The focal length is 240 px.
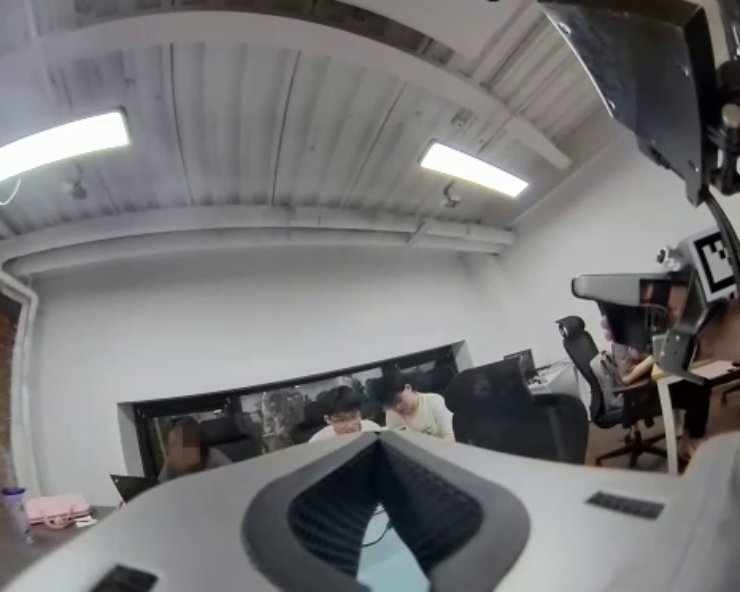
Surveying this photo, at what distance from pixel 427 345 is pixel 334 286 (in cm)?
109.9

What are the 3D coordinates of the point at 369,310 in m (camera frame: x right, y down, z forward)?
(-0.007, 0.133, 2.242)

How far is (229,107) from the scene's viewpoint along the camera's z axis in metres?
1.105

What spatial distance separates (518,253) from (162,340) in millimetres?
3597

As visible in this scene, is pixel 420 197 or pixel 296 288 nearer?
pixel 296 288

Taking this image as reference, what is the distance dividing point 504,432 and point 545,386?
1248mm

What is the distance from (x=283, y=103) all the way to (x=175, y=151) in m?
0.770

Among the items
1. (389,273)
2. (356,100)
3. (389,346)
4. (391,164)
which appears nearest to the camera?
(356,100)

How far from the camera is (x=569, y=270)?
2.115 m

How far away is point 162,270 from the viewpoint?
1.600 meters

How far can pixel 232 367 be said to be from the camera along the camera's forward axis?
160.4 centimetres

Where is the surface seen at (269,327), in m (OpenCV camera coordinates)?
(-0.815, 0.251, 1.826)

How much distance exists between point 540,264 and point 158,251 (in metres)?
3.502

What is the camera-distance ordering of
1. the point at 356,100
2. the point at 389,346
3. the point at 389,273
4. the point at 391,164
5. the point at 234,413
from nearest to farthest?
the point at 356,100, the point at 234,413, the point at 391,164, the point at 389,346, the point at 389,273

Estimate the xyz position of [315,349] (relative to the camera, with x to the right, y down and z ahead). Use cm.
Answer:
(-45.4, 44.7, 191.6)

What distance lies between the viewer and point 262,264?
1.985 meters

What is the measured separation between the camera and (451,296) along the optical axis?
2733 millimetres

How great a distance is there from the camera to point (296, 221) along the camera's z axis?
1561 mm

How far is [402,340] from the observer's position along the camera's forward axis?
2.268 metres

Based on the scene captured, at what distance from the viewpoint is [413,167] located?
1.986 meters

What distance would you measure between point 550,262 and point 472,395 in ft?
7.848

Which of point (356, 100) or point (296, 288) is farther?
point (296, 288)

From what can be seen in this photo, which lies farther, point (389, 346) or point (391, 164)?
point (389, 346)
